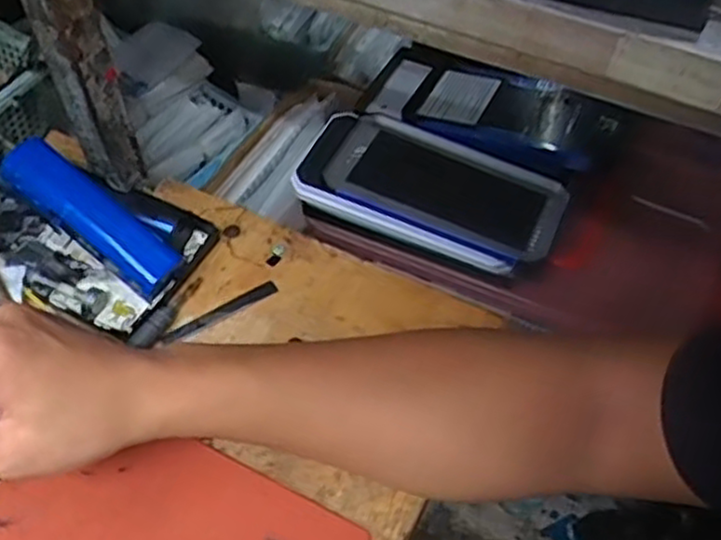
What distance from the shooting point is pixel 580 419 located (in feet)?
1.24

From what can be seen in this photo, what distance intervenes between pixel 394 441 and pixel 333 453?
1.32 inches

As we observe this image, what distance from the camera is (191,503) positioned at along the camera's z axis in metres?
0.42

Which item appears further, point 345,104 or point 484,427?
point 345,104

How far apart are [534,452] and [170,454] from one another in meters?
0.21

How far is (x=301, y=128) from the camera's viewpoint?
0.71m

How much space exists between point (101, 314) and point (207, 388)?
14.9cm

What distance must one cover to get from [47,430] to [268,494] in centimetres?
12.9

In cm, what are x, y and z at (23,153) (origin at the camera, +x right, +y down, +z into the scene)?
(-21.9, -7.6, 48.1)

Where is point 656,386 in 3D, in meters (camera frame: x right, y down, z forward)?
(0.148, 0.058, 0.370)

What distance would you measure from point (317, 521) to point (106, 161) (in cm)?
29.3

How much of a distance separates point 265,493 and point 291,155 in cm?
37.1

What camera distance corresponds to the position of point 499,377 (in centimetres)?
38.3

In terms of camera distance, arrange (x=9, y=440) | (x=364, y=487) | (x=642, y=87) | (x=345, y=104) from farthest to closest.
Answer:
(x=345, y=104) > (x=364, y=487) > (x=9, y=440) > (x=642, y=87)

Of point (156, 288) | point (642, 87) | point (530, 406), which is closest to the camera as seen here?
point (642, 87)

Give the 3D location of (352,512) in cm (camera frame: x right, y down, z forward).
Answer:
(-0.4, 13.7, 41.9)

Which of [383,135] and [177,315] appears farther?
[383,135]

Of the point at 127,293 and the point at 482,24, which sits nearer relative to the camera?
the point at 482,24

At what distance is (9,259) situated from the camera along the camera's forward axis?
1.666ft

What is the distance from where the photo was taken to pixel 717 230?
22.10 inches

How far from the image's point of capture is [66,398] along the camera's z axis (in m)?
0.35

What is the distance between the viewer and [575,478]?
1.278ft

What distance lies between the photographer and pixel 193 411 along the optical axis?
1.237ft
